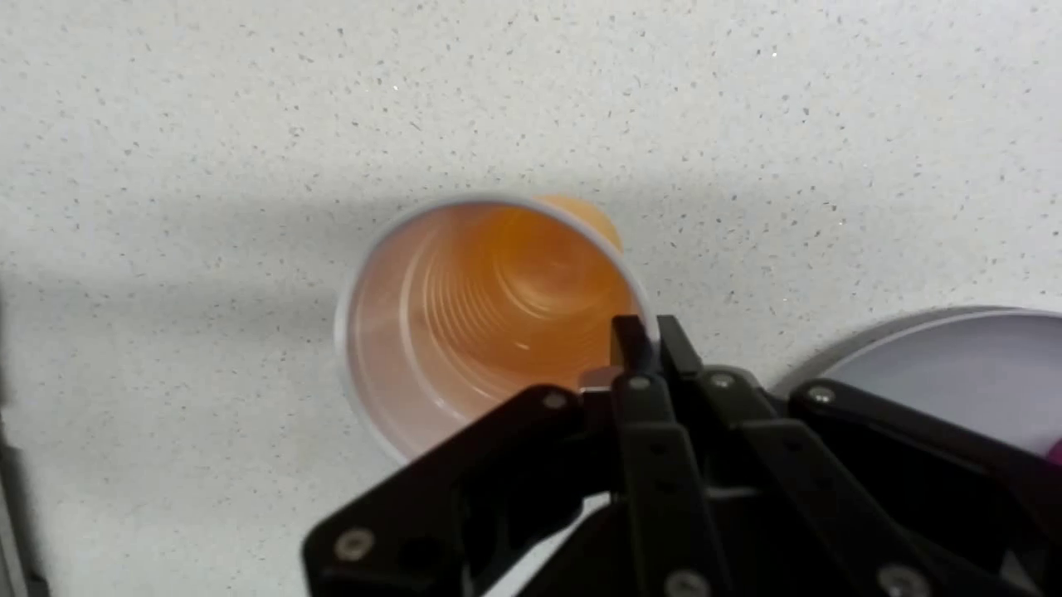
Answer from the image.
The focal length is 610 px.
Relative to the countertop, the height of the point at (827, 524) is 24.7 cm.
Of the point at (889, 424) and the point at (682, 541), the point at (889, 424) is lower.
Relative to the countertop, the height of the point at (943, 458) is 22.2 cm.
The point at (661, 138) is 0.0 cm above the countertop.
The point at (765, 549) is 24.4 cm above the countertop.
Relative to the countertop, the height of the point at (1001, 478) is 22.8 cm.
